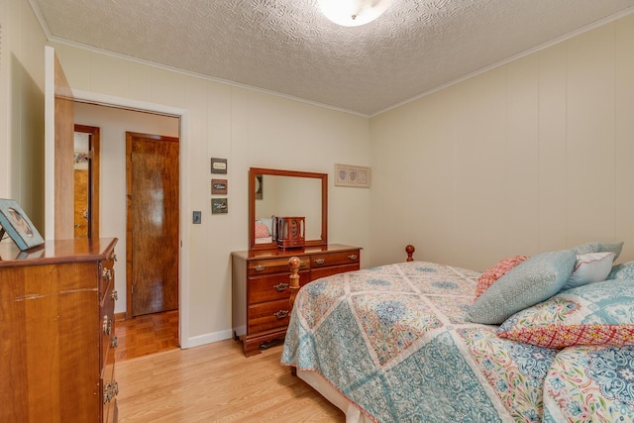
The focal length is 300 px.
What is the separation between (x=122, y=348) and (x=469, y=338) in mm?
2962

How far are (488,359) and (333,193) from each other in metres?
2.69

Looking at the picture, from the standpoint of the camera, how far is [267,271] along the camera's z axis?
272cm

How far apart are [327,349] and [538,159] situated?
2.17 meters

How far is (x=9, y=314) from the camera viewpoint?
927mm

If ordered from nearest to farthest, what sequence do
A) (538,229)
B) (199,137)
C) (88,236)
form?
1. (538,229)
2. (199,137)
3. (88,236)

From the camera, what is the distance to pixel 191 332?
2.77 meters

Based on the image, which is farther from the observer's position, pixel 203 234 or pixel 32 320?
pixel 203 234

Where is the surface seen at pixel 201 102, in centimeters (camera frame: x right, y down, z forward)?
(-109, -103, 283)

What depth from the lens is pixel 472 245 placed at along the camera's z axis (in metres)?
2.80

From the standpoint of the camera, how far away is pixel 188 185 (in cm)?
276

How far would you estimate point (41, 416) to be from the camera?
96 cm

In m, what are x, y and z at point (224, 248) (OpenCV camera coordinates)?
(-0.91, 0.36, 2.95)

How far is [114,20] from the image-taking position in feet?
6.61

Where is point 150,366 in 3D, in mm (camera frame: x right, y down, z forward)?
(-1362, 1261, 2436)

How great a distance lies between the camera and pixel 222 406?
1.92 meters

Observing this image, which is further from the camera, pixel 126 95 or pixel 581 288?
pixel 126 95

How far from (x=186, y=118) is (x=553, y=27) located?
2.95m

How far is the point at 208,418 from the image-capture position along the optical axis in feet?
5.95

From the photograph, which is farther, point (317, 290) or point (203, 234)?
point (203, 234)

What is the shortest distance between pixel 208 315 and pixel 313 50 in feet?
8.34

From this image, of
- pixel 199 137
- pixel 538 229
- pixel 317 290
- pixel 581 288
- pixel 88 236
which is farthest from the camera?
pixel 88 236

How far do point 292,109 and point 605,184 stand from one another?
2774mm
